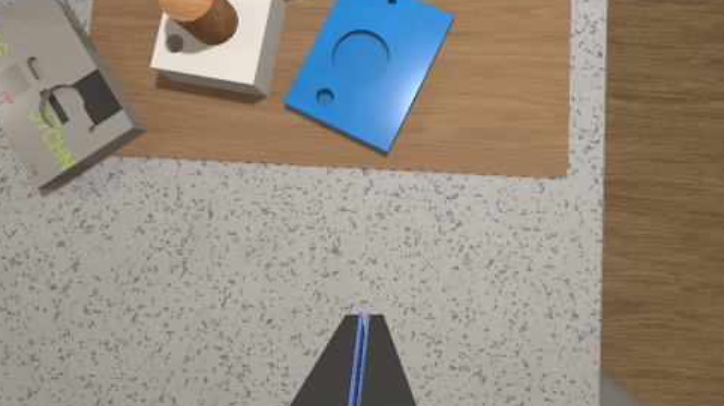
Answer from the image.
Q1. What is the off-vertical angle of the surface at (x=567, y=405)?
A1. 90 deg.

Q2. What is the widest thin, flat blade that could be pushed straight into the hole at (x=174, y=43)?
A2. 1.4 cm.

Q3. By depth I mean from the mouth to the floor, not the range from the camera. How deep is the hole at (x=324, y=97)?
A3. 1.1 cm.

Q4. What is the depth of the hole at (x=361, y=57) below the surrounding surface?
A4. 0.7 cm.

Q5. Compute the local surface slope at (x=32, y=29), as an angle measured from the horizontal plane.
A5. 0 deg.

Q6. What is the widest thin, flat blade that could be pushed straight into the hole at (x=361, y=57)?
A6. 4.5 cm.

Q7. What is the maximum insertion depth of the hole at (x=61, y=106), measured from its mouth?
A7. 0.6 cm.

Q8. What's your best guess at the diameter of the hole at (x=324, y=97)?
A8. 1.4 cm.

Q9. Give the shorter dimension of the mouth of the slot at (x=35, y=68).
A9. 0.8 cm.

